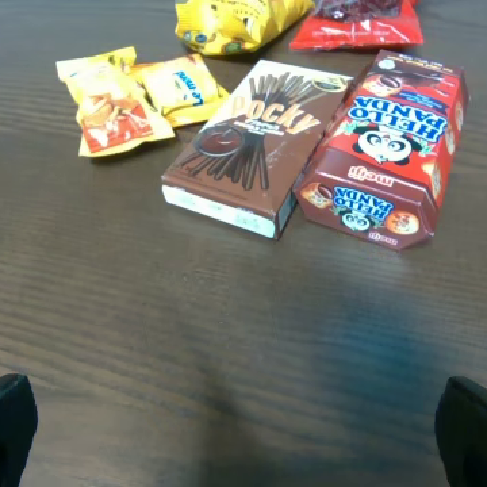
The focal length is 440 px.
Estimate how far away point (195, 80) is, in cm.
32.9
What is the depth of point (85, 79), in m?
0.332
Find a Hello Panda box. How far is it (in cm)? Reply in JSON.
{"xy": [371, 184], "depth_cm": 23.5}
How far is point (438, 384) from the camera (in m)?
0.208
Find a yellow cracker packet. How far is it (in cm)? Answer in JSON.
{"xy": [223, 26], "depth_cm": 35.6}
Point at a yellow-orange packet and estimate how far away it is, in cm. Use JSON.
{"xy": [188, 95], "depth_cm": 32.1}
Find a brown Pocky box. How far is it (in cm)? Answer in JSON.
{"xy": [233, 173], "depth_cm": 26.5}
